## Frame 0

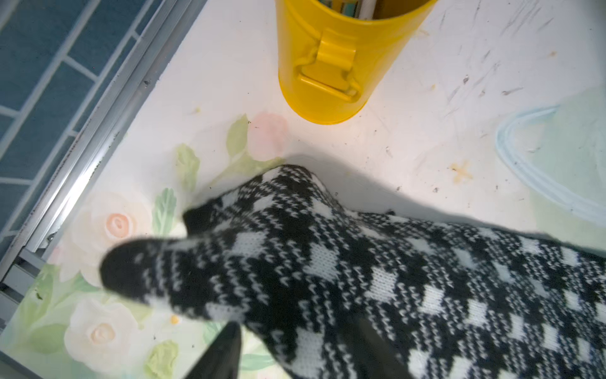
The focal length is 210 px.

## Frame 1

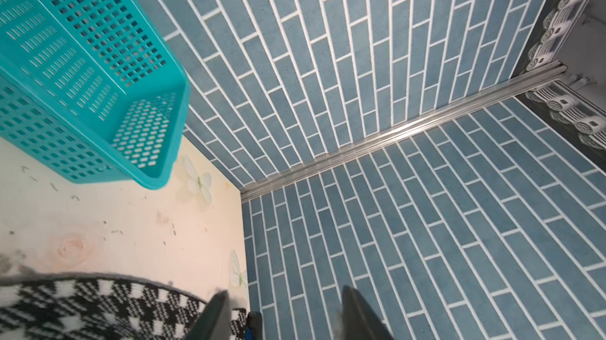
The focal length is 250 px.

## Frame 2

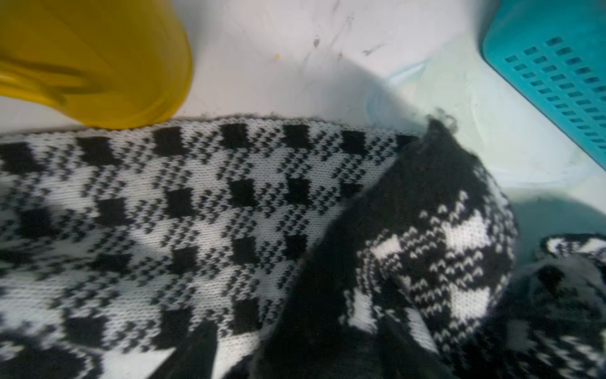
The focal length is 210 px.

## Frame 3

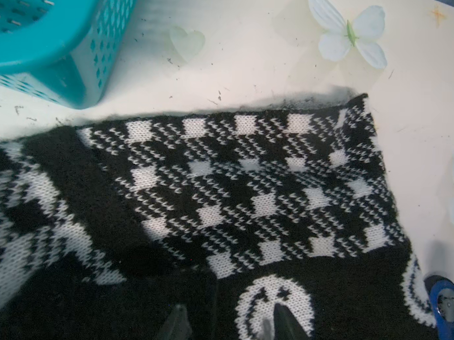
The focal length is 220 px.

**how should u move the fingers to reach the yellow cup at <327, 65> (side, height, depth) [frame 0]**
Your fingertips get to the yellow cup at <327, 65> if you move the hand 17 mm right, 98 mm up and 74 mm forward.

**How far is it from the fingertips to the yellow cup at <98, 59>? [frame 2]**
The Euclidean distance from the gripper fingertips to the yellow cup at <98, 59> is 127 mm.

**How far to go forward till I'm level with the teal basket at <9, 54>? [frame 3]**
The remaining forward travel before the fingers are even with the teal basket at <9, 54> is 30 mm.

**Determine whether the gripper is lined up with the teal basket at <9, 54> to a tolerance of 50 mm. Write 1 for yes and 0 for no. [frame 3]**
0

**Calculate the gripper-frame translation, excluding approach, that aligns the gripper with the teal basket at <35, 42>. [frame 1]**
Depth aside, aligning with the teal basket at <35, 42> needs a move of 328 mm left and 63 mm up.

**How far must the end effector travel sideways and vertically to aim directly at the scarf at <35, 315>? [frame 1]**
Pointing the fingers straight at the scarf at <35, 315> calls for a shift of 227 mm left and 142 mm down.

